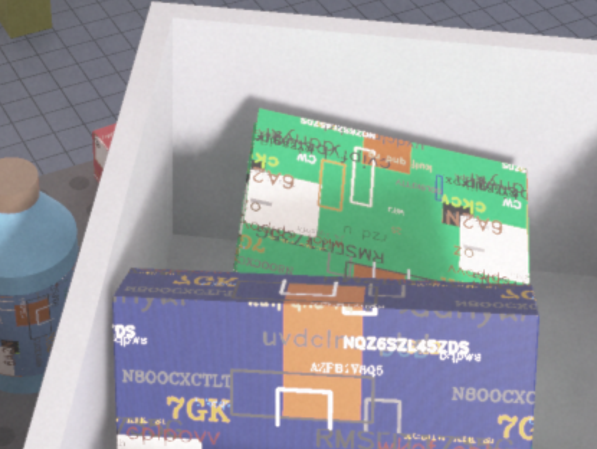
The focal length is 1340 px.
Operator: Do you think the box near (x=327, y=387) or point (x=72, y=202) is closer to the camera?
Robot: box near (x=327, y=387)
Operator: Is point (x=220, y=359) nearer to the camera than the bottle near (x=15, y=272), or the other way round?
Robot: point (x=220, y=359)
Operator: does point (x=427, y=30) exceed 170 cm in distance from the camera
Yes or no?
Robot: No.
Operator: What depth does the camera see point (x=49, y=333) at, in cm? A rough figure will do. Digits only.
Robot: 73
